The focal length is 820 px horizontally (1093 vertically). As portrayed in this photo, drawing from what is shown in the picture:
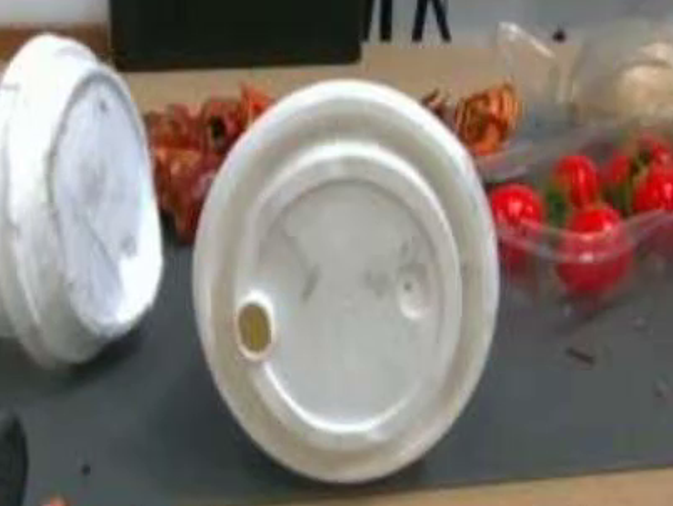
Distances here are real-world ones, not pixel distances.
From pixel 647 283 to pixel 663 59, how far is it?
0.183m

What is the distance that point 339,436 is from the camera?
0.233 meters

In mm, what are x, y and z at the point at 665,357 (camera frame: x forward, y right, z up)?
(328, 130, -32)

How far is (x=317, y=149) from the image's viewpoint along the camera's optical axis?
0.743 feet

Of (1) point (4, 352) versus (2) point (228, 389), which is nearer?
(2) point (228, 389)

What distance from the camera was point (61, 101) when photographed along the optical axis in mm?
268

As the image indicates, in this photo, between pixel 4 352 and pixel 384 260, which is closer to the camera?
pixel 384 260

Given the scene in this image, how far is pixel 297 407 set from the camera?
232mm

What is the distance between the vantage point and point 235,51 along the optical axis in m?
0.736

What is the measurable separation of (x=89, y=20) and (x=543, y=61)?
1.380 feet

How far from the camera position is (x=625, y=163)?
0.429m

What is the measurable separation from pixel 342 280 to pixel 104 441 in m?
0.100

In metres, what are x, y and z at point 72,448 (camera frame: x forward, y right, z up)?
(0.265, -0.089, -0.049)

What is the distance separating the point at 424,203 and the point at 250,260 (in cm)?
4.9

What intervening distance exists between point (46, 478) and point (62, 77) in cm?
10.1

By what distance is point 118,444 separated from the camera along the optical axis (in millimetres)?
268

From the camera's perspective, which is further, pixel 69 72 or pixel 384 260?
pixel 69 72

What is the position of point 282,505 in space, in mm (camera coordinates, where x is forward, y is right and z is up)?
(247, -17, -59)

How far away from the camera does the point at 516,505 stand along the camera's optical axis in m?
0.252

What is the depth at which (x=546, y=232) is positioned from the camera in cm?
33.6

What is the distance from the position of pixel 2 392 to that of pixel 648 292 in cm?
27.8
